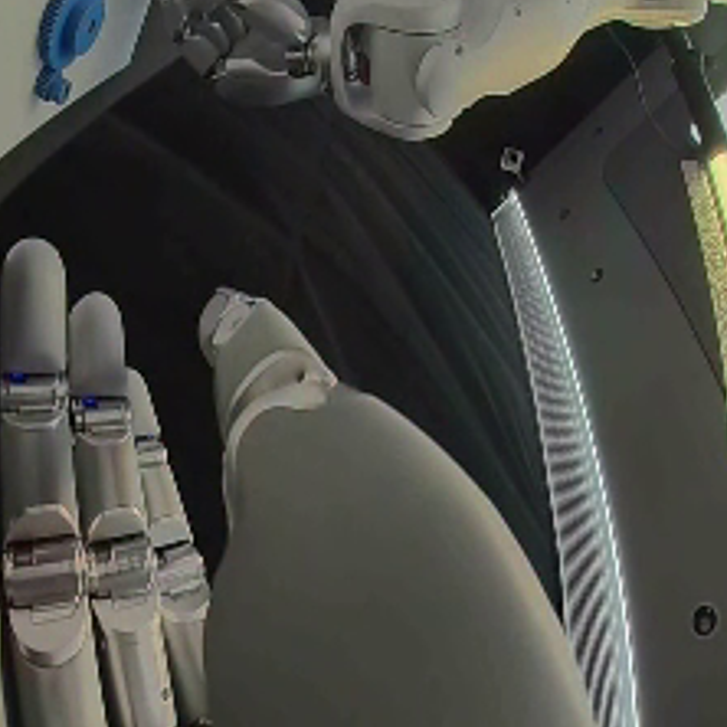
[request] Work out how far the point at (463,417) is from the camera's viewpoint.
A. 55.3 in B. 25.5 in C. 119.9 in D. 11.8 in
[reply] A. 55.3 in
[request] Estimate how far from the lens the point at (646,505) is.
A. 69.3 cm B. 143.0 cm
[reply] B. 143.0 cm
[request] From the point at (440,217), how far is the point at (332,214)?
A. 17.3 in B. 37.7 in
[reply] B. 37.7 in
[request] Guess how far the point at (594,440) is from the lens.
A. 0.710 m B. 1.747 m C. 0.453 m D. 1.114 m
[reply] B. 1.747 m
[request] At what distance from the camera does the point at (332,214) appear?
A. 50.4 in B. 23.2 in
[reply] A. 50.4 in
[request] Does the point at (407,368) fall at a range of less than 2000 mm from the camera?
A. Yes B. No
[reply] A. Yes
